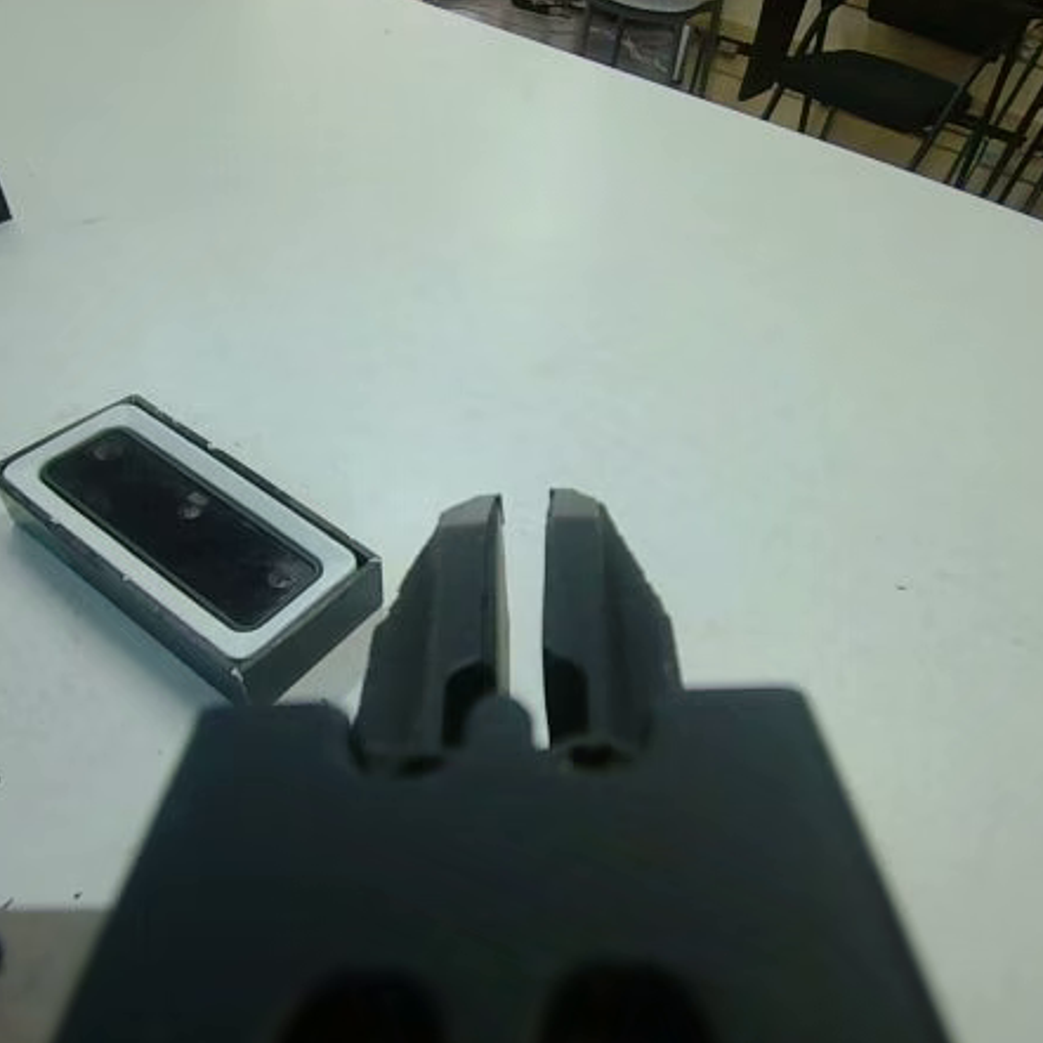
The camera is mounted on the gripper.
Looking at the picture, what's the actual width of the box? 2.1 inches.
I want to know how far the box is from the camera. 7.6 inches.
